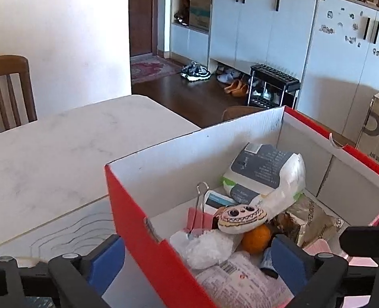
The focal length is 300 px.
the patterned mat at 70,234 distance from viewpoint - 14.0 in
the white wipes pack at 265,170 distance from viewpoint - 14.0 in
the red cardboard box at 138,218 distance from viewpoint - 10.2 in
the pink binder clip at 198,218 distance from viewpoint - 13.7 in
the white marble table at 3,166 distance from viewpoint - 17.9 in
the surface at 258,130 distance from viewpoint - 16.6 in
